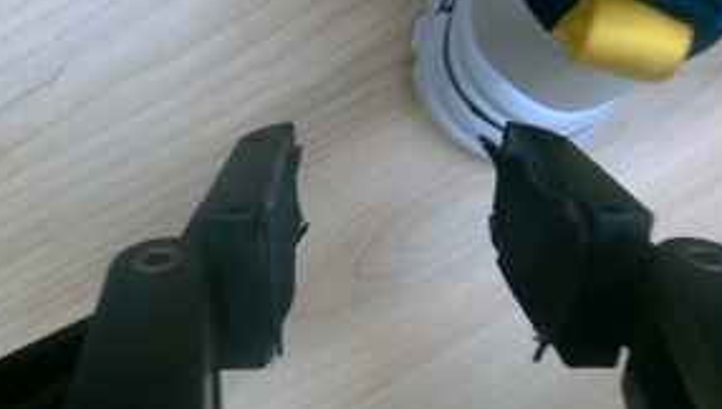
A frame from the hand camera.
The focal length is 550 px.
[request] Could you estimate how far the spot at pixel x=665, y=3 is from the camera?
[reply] 0.117 m
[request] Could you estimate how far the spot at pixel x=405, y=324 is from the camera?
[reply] 0.227 m
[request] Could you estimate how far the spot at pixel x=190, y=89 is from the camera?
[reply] 0.215 m
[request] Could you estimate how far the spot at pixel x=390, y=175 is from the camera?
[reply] 0.222 m
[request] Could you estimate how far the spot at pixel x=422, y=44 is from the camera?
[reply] 0.205 m
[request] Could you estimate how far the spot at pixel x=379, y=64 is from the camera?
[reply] 0.218 m
